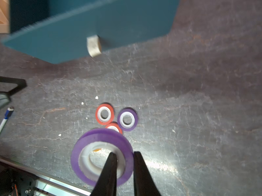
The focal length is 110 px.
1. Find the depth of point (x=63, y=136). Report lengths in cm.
Roughly 32.3 cm.
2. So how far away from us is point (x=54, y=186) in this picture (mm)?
Roughly 313 mm.
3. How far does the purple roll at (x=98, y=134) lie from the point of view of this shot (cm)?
Depth: 8.5 cm.
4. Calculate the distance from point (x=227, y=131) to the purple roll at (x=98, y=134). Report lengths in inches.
About 11.7 in, straight-line.
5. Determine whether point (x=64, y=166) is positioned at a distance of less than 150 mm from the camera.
No
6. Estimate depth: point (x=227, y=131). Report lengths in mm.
The depth is 260 mm.
